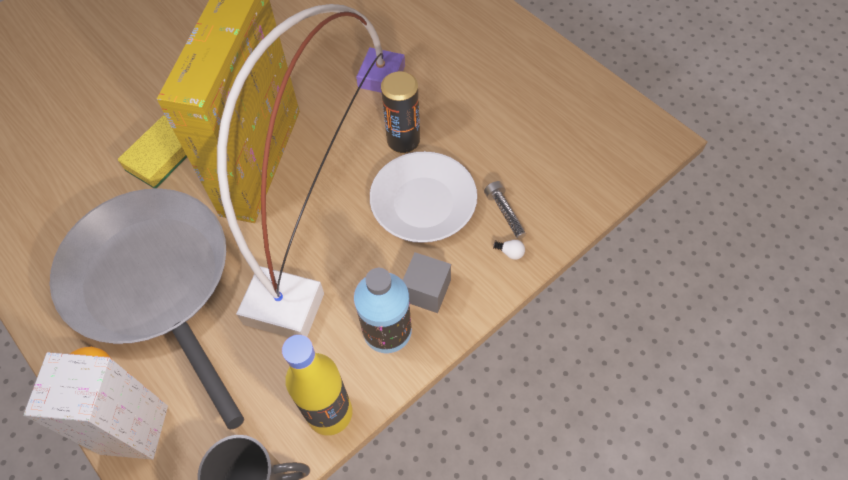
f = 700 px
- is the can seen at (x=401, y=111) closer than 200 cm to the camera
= yes
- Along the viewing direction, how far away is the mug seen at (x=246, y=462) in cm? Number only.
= 86.5
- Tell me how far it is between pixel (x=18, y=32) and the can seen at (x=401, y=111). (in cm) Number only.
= 75.4
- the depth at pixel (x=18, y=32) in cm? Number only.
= 124.3
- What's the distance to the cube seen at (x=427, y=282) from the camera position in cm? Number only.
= 92.6
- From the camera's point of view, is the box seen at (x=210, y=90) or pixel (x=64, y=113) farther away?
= pixel (x=64, y=113)
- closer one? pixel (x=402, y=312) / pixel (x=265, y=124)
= pixel (x=402, y=312)
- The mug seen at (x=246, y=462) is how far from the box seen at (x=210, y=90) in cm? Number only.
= 45.5
